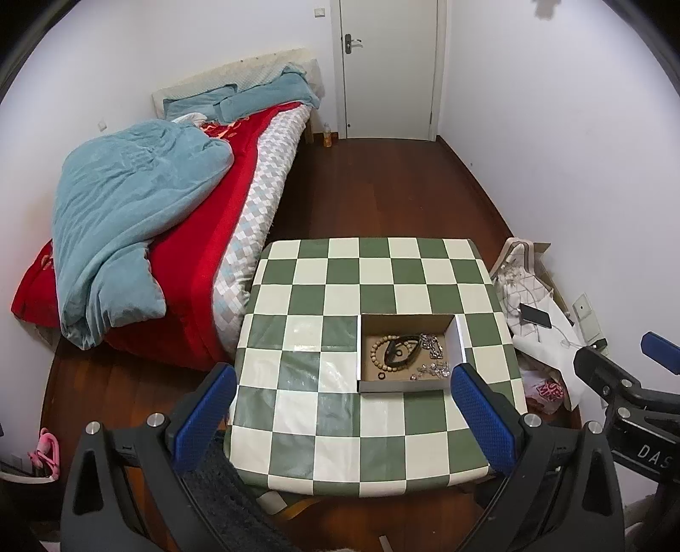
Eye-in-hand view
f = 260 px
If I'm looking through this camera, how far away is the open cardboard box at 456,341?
17.0 in
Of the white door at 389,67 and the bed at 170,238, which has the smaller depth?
The bed
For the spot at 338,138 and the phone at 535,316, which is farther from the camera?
The spot at 338,138
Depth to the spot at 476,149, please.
57.9 in
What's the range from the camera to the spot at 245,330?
20.5 in
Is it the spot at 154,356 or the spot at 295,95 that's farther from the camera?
The spot at 295,95
